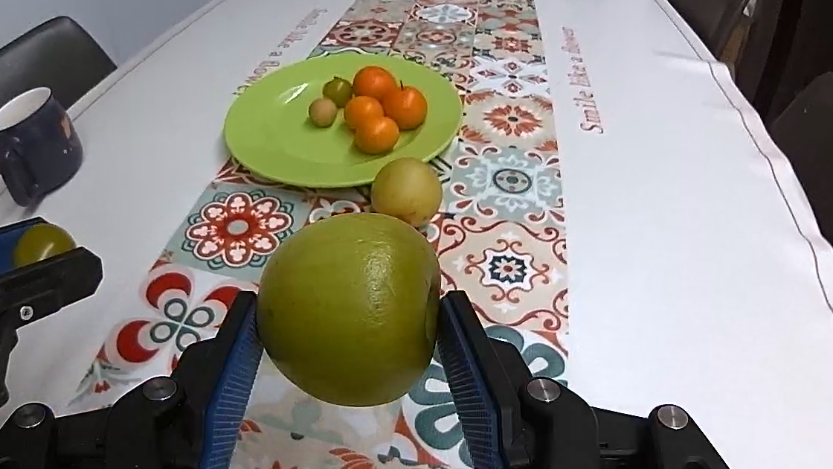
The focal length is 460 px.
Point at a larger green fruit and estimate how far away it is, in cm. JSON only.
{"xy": [349, 292], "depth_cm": 9.5}
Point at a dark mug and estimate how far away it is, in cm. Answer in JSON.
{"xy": [39, 151], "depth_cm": 37.1}
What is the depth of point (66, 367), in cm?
25.1
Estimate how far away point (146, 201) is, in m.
0.377
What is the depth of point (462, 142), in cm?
40.0
